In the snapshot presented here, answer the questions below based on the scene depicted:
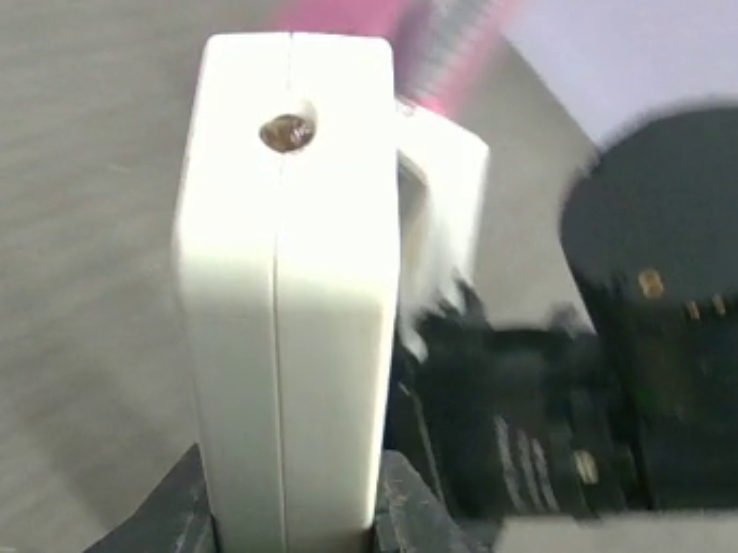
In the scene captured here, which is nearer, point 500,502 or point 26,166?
point 500,502

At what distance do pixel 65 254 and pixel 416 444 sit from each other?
0.22 m

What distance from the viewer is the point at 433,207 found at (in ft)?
0.90

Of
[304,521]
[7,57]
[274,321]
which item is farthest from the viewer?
[7,57]

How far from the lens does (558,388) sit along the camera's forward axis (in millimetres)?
268

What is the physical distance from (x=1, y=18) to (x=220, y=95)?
17.39 inches

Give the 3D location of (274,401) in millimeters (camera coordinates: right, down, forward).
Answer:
(-10, 13, 92)

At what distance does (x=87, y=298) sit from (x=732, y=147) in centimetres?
29.3

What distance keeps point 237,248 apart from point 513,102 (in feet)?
2.23

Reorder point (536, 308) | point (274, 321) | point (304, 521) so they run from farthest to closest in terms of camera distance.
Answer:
point (536, 308)
point (304, 521)
point (274, 321)

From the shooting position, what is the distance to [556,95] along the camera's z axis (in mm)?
790

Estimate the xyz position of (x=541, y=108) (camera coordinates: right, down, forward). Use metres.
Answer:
(0.134, -0.131, 0.760)

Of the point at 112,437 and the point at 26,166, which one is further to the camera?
the point at 26,166

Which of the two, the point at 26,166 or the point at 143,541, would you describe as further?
the point at 26,166

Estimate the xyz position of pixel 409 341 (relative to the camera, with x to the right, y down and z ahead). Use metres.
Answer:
(0.012, 0.020, 0.279)

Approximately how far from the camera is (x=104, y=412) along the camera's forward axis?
1.262ft

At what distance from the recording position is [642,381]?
0.22 metres

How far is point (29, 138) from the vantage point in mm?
443

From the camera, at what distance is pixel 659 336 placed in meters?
0.20

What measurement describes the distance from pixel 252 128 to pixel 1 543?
296 mm

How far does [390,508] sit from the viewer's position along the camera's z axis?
113mm

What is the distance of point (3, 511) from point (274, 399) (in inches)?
11.31

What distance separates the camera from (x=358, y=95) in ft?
0.29
